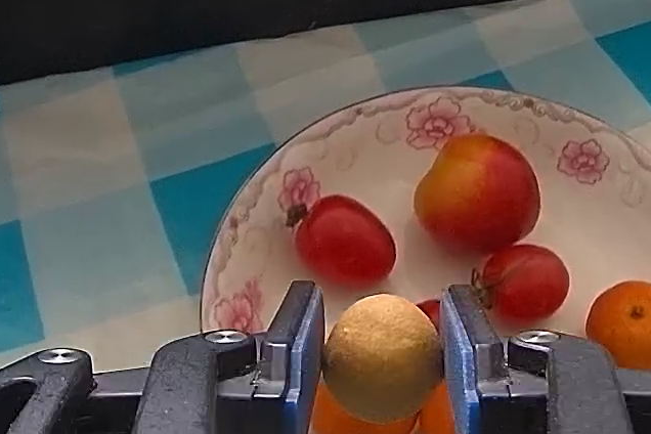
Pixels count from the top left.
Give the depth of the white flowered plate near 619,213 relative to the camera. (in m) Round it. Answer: 0.29 m.
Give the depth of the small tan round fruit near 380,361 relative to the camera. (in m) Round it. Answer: 0.14 m.
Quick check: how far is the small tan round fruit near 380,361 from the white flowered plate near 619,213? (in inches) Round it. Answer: 7 in.
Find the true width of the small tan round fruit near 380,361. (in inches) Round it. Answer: 1 in.
